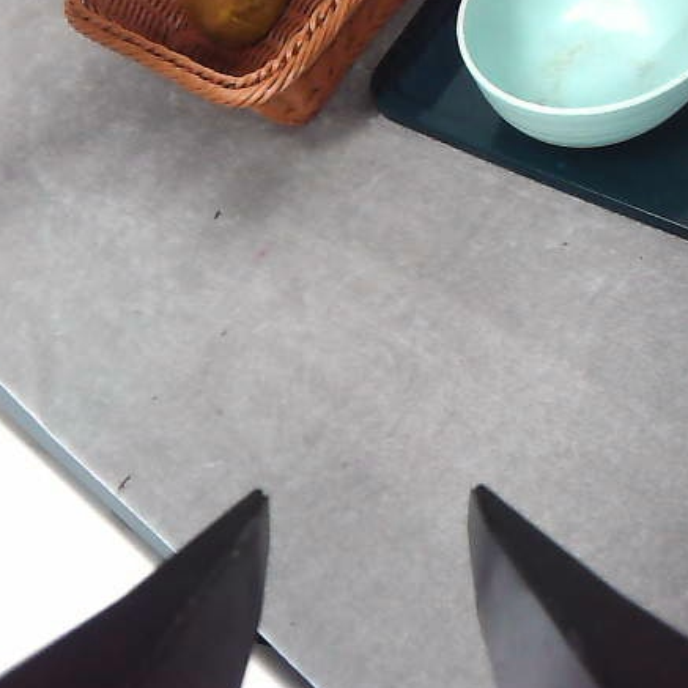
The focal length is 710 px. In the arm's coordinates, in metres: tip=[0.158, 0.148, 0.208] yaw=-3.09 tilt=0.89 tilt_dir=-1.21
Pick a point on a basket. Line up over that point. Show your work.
Basket: at (123, 5)
Going straight down, the gripper lands at: (530, 619)
Gap right in the image ≈ -0.210 m
Gap up in the image ≈ 0.365 m
Image right, in the arm's axes = (cos(yaw), sin(yaw)) = (cos(-3.09), sin(-3.09)) = (-0.999, -0.052)
Image up, in the arm's axes = (-sin(yaw), cos(yaw)) = (0.052, -0.999)
Move = gap right * image right + gap up * image up = -0.210 * (-0.999, -0.052) + 0.365 * (0.052, -0.999) = (0.229, -0.354) m
Target = tip + move = (0.158, 0.148) + (0.229, -0.354) = (0.387, -0.206) m
Length of the move = sqrt(0.229^2 + (-0.354)^2) = 0.422 m
Lined up before the move (within 0.02 m)? 0.422 >= 0.02, so no
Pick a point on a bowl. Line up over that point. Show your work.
Bowl: at (584, 55)
Going straight down, the gripper lands at: (530, 619)
Gap right in the image ≈ 0.057 m
Gap up in the image ≈ 0.267 m
Image right, in the arm's axes = (cos(yaw), sin(yaw)) = (cos(-3.09), sin(-3.09)) = (-0.999, -0.052)
Image up, in the arm's axes = (-sin(yaw), cos(yaw)) = (0.052, -0.999)
Move = gap right * image right + gap up * image up = 0.057 * (-0.999, -0.052) + 0.267 * (0.052, -0.999) = (-0.043, -0.270) m
Target = tip + move = (0.158, 0.148) + (-0.043, -0.270) = (0.115, -0.122) m
Length of the move = sqrt((-0.043)^2 + (-0.270)^2) = 0.273 m
Lined up before the move (within 0.02 m)? 0.273 >= 0.02, so no
